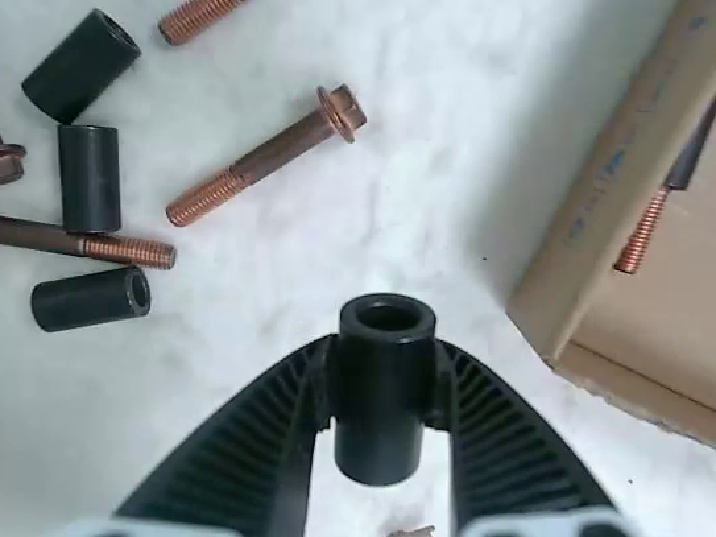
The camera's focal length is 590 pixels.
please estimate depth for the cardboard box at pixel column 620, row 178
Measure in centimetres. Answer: 17.3 centimetres
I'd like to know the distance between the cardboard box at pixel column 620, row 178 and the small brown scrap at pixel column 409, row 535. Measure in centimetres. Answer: 15.2 centimetres
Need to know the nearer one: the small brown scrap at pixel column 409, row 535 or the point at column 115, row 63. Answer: The point at column 115, row 63
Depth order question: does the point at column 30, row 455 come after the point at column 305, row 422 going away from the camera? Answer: Yes
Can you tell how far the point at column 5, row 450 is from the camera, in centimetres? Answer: 22.7 centimetres
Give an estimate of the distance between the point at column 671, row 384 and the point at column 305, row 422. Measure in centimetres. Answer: 16.2 centimetres
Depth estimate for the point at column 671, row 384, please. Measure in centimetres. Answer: 21.4 centimetres
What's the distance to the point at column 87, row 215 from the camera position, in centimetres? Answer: 20.1 centimetres
